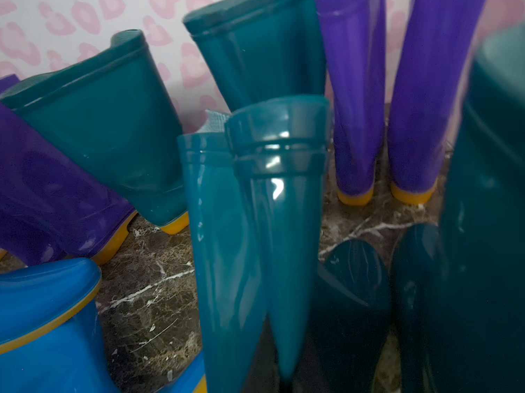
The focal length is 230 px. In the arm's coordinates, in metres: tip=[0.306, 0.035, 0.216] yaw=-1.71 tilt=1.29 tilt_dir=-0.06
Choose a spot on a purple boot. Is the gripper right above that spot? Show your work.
Purple boot: pixel (3, 161)
Going straight down, the gripper lands: below the image
Gap right in the image: about -0.363 m
Gap up in the image: about 0.195 m
Image right, in the arm's axes = (cos(yaw), sin(yaw)) = (cos(-1.71), sin(-1.71)) = (-0.139, -0.990)
Image up, in the arm's axes = (-sin(yaw), cos(yaw)) = (0.990, -0.139)
Move = gap right * image right + gap up * image up = -0.363 * (-0.139, -0.990) + 0.195 * (0.990, -0.139) = (0.244, 0.332) m
Goal = tip + move = (0.306, 0.035) + (0.244, 0.332) = (0.550, 0.367) m
Distance to move = sqrt(0.244^2 + 0.332^2) = 0.412 m
Lined up (within 0.02 m)? 0.412 >= 0.02, so no
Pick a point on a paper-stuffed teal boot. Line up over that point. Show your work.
Paper-stuffed teal boot: pixel (99, 107)
Going straight down, the gripper lands: below the image
Gap right in the image: about -0.217 m
Gap up in the image: about 0.221 m
Image right, in the arm's axes = (cos(yaw), sin(yaw)) = (cos(-1.71), sin(-1.71)) = (-0.139, -0.990)
Image up, in the arm's axes = (-sin(yaw), cos(yaw)) = (0.990, -0.139)
Move = gap right * image right + gap up * image up = -0.217 * (-0.139, -0.990) + 0.221 * (0.990, -0.139) = (0.249, 0.184) m
Goal = tip + move = (0.306, 0.035) + (0.249, 0.184) = (0.555, 0.219) m
Distance to move = sqrt(0.249^2 + 0.184^2) = 0.310 m
Lined up before moving (within 0.02 m)? 0.310 >= 0.02, so no
